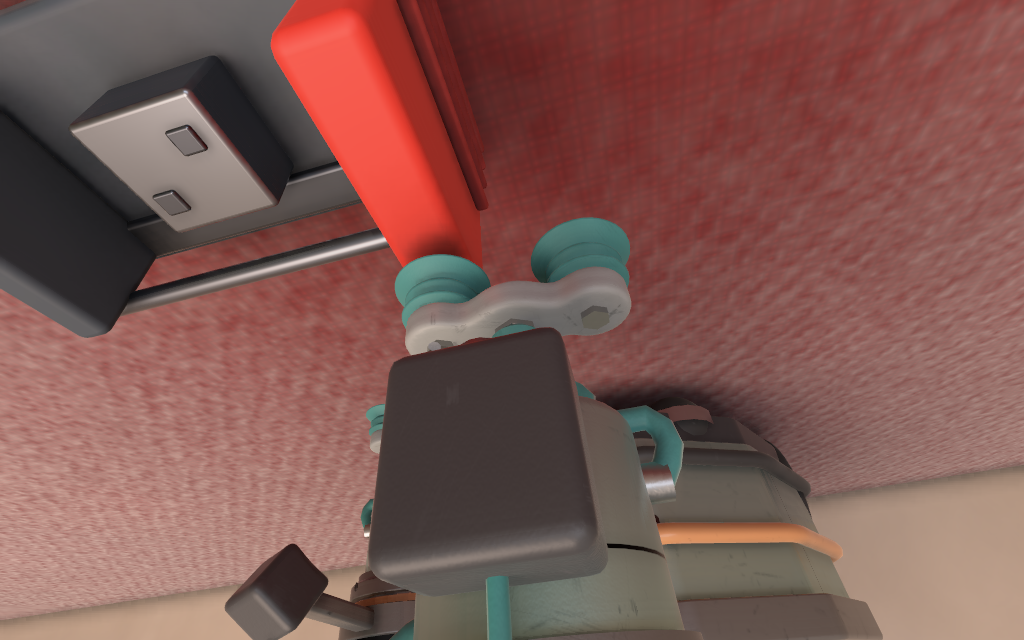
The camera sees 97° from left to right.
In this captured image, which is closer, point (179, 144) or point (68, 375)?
point (179, 144)

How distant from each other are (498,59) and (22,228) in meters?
0.247

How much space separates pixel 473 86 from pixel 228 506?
765 millimetres

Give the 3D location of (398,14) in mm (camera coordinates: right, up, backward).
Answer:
(-35, 95, -141)

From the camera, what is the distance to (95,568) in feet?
3.034

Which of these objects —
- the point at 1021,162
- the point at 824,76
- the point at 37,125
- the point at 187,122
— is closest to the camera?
the point at 187,122

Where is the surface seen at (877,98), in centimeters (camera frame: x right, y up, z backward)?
(22.9, 13.9, -28.4)

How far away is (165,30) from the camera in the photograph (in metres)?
0.198

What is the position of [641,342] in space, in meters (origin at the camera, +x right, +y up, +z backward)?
(0.133, -0.023, -0.466)

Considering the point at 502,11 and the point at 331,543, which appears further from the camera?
the point at 331,543

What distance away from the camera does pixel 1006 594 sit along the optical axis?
77.6cm

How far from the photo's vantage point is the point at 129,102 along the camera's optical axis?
7.43 inches

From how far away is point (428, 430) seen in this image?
70mm

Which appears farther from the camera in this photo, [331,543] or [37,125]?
[331,543]

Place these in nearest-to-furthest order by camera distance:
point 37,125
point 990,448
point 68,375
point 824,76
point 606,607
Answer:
point 606,607 → point 37,125 → point 824,76 → point 68,375 → point 990,448

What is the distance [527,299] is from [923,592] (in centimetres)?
110.4

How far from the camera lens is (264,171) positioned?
22.0 cm

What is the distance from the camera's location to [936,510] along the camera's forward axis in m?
0.870

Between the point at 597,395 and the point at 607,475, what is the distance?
0.467 meters

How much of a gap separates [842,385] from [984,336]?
145 millimetres

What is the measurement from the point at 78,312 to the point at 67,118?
0.095 metres

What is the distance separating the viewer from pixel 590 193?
0.322 m

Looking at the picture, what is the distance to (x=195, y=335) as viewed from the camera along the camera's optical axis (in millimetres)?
404
